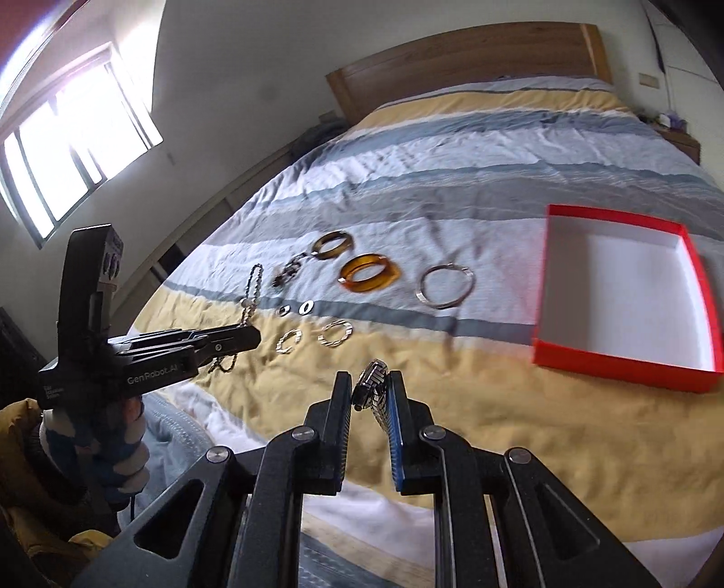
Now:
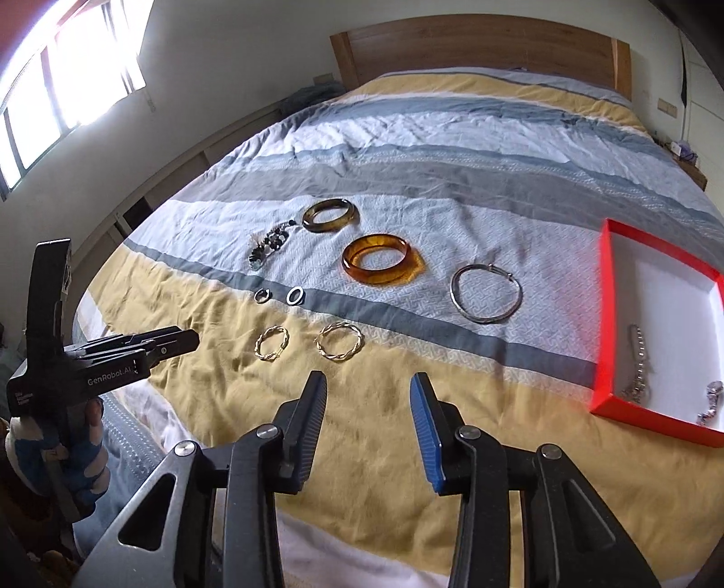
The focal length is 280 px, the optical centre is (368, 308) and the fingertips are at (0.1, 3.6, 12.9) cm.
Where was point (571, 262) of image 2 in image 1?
[522, 249]
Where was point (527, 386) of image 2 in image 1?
[472, 349]
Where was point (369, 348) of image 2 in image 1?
[356, 335]
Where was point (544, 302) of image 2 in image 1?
[492, 285]
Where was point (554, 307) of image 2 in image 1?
[501, 287]
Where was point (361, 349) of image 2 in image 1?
[350, 337]
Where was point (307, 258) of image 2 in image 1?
[315, 280]
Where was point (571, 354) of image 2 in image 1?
[514, 321]
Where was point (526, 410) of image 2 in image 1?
[471, 367]
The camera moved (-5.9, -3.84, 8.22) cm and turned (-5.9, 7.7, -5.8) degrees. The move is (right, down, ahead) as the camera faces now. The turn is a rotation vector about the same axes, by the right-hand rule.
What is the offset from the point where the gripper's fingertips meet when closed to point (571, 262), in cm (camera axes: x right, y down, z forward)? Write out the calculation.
In image 1: (522, 249)
Lens distortion: too large to triangulate
Estimated depth ≈ 23.7 cm
Right of the camera ≈ 21.6 cm
Down from the camera ≈ -4.9 cm
From the fingertips = (right, down, depth) - fingertips = (21.6, -4.9, 23.7) - (0.1, 3.6, 12.9) = (21.5, -8.5, 10.8) cm
Is that point where the fingertips would close? no
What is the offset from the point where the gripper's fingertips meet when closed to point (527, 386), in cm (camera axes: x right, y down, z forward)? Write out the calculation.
In image 1: (472, 349)
Lens distortion: too large to triangulate
Estimated depth ≈ 18.0 cm
Right of the camera ≈ 12.0 cm
Down from the camera ≈ 5.9 cm
From the fingertips = (right, down, depth) - fingertips = (12.0, 5.9, 18.0) - (0.1, 3.6, 12.9) = (11.9, 2.3, 5.1) cm
Is that point where the fingertips would close? no
